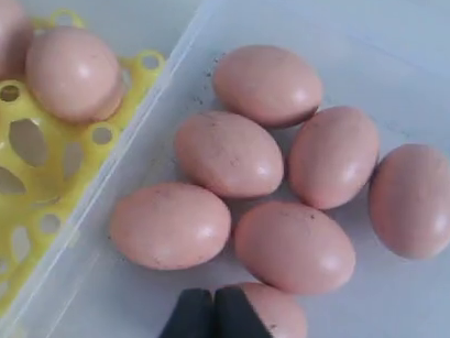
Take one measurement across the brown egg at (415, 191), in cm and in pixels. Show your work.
Actual size ~ 5.6 cm
Opposite edges: (415, 144), (415, 258)
Size in the image = 258 - 144 = 114 px
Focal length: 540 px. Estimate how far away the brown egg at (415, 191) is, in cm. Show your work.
Depth = focal length * actual size / size in the image = 540 * 5.6 / 114 = 26.5 cm
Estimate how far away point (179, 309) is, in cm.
10.4
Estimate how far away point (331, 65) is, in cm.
32.4
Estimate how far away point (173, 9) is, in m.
0.331
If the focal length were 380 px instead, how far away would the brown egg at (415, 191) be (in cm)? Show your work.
Depth = focal length * actual size / size in the image = 380 * 5.6 / 114 = 18.7 cm
